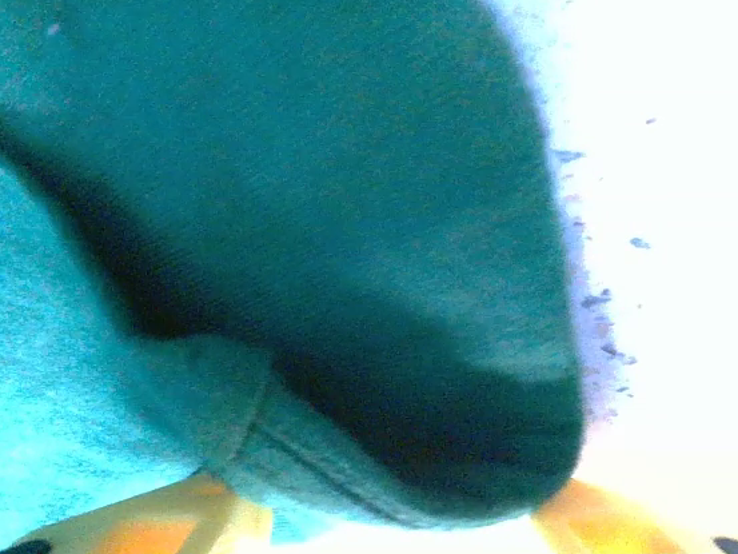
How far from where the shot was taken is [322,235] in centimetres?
6.3

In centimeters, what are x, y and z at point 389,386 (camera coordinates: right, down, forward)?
(0.3, 1.6, 7.4)

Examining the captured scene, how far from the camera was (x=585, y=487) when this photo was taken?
75 millimetres

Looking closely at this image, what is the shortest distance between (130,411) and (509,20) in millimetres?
71

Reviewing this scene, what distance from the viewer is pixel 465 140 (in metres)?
0.056

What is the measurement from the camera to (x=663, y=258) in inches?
2.37

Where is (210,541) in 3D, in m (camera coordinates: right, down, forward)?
(-0.020, 0.033, 0.063)

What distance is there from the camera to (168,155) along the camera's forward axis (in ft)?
0.199

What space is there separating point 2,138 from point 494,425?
0.074 meters

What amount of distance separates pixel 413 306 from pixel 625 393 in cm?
3.4

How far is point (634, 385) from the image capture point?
0.072 meters

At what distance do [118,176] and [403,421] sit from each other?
50 millimetres

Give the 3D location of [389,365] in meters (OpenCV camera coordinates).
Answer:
(0.003, 0.012, 0.072)

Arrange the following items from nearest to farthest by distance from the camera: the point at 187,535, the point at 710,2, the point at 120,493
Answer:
the point at 710,2 → the point at 187,535 → the point at 120,493

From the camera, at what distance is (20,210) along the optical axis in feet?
0.209

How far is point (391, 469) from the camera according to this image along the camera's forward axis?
7.4 centimetres

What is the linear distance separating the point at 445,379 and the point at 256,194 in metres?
0.035

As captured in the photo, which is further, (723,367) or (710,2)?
(723,367)

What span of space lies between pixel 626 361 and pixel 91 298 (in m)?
0.072

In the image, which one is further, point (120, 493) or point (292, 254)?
point (120, 493)

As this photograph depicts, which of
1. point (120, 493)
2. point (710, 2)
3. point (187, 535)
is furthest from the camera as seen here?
point (120, 493)

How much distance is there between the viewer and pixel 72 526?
0.067 m

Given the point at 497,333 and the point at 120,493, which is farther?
the point at 120,493
